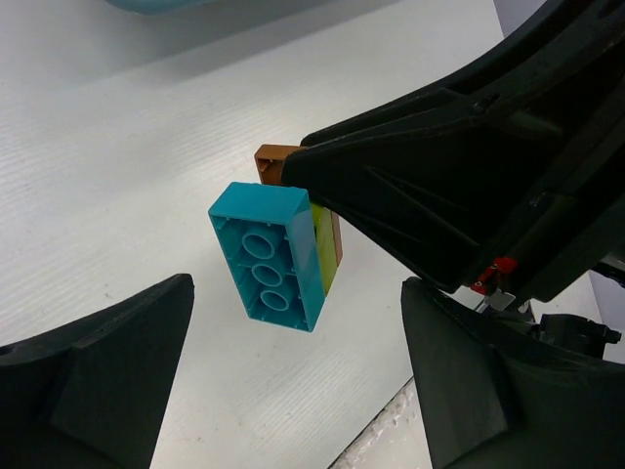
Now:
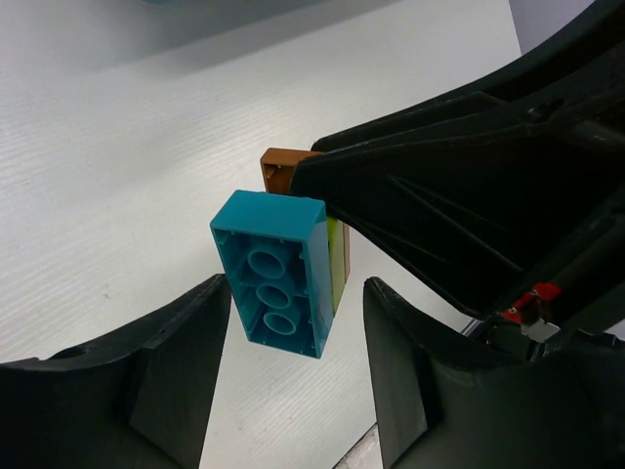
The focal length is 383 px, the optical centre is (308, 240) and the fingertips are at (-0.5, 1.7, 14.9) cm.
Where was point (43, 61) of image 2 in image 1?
[41, 72]
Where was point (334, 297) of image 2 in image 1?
[324, 277]
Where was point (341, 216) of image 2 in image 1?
[326, 203]
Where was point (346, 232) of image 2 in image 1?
[334, 219]
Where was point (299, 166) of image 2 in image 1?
[287, 160]
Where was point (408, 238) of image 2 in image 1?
[383, 222]
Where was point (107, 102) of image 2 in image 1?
[104, 109]
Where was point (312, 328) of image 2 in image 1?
[302, 304]
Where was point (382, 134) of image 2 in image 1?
[359, 128]
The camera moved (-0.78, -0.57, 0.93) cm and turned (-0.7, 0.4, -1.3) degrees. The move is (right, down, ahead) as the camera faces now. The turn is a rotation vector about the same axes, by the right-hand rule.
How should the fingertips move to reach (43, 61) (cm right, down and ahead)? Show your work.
Same point in image 1: (41, 72)
Lens distortion: small
Without the rotation = (41, 72) rotated by (0.7, -0.4, 1.3) degrees = (39, 59)
Parallax in x = 39 - 43 = -4 px, too small to triangulate
Depth ≈ 23.8 cm
Right of the camera ≈ -16.7 cm
Down from the camera ≈ -11.3 cm
From the fingertips = (right, down, depth) - fingertips = (-16.7, -11.3, 23.8) - (-0.5, 1.7, 14.9) = (-16.2, -13.0, 8.9) cm
Would the fingertips close on that exact spot? no
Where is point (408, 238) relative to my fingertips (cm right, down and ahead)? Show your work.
Same point in image 1: (383, 222)
Lens distortion: small
Without the rotation = (383, 222) rotated by (0.7, -0.4, 1.3) degrees = (381, 219)
Parallax in x = 381 - 408 = -27 px
Pixels from centre = 381 - 308 = 73 px
Depth = (focal length · move right - pixels from centre · move ahead) / parallax = (383 · (-0.78) - 73 · 0.93) / (-27) = (-298.74 - 67.89) / (-27) = -366.63 / (-27) = 13.6 cm
Right of the camera = (x - centre x) · depth / focal length = (408 - 308) · 13.6 / 383 = 3.6 cm
Down from the camera = (y - centre y) · depth / focal length = (238 - 240) · 13.6 / 383 = -0.1 cm
From the fingertips = (right, down, depth) - fingertips = (3.6, -0.1, 13.6) - (-0.5, 1.7, 14.9) = (4.1, -1.8, -1.3) cm
Would the fingertips close on that exact spot? no
